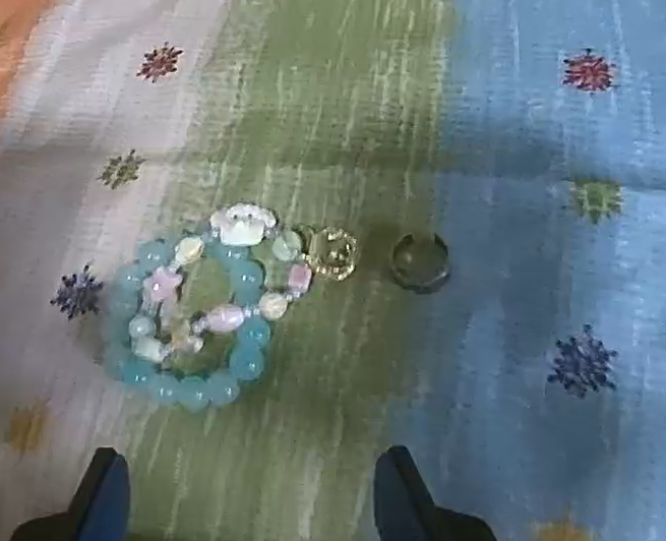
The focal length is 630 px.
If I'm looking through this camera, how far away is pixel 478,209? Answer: Around 216 mm.
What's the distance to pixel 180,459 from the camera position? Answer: Its depth is about 202 mm.
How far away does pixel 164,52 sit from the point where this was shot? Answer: Around 280 mm.
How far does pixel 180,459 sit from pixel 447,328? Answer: approx 100 mm
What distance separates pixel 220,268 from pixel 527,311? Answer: ~110 mm
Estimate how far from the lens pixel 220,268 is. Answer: It's about 227 mm away.
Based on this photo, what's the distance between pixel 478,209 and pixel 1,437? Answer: My estimate is 200 mm.
